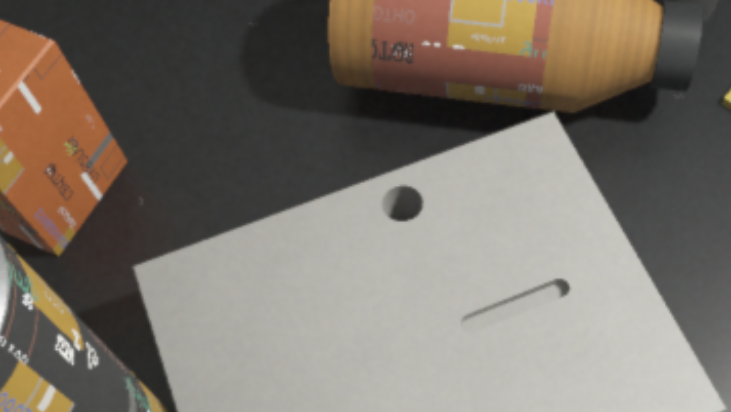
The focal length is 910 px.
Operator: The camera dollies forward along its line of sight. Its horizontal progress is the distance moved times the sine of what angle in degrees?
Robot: 31
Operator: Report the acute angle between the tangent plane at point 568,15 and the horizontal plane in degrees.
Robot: 28
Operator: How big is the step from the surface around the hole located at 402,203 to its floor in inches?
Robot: 0.8
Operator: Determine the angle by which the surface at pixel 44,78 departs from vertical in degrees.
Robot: 0
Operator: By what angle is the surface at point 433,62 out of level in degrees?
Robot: 73
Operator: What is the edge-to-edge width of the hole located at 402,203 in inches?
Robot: 0.5
